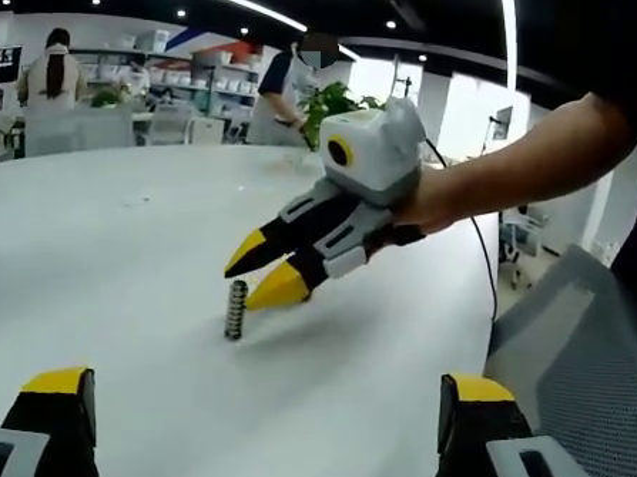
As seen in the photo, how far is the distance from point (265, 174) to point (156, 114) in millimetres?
2311

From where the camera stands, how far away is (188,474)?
126mm

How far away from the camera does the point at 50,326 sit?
18.0cm

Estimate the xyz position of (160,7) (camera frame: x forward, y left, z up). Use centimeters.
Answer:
(319.3, 232.0, 367.0)

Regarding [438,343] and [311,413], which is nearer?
[311,413]

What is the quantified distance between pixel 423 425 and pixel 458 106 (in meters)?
5.305

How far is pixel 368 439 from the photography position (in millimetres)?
183

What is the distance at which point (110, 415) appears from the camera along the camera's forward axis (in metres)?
0.140

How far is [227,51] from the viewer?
14.337 ft

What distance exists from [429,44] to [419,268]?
5.205 meters

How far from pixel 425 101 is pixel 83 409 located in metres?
5.556

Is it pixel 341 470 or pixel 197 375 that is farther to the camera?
pixel 197 375

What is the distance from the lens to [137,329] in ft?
0.726

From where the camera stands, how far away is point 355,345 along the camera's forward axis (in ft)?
0.921

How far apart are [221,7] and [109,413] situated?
222.39 inches

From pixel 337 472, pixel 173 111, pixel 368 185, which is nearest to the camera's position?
pixel 337 472

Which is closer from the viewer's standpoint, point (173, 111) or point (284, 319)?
point (284, 319)

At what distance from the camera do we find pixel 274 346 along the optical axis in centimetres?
25.5

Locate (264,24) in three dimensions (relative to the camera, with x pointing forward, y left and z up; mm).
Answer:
(4507, 862, 3976)

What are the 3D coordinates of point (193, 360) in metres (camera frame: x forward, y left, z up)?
(0.213, 0.098, -0.100)

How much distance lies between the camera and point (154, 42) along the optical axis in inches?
131.56

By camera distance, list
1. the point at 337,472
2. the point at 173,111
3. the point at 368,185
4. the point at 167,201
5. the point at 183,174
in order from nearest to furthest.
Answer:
the point at 337,472 < the point at 368,185 < the point at 167,201 < the point at 183,174 < the point at 173,111

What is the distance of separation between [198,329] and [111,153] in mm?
909
